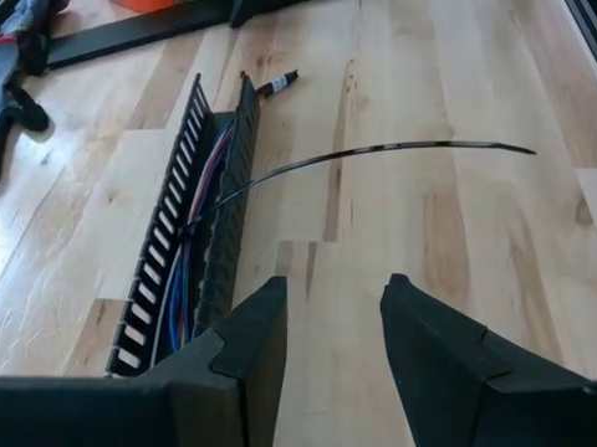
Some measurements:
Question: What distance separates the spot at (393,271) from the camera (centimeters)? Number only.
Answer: 27.6

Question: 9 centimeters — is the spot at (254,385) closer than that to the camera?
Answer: Yep.

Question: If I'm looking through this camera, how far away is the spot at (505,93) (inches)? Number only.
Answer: 14.3

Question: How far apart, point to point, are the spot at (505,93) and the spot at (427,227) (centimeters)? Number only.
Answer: 16.7

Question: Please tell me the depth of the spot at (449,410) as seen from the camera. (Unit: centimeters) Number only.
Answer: 6.8

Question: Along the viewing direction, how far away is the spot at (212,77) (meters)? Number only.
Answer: 0.429

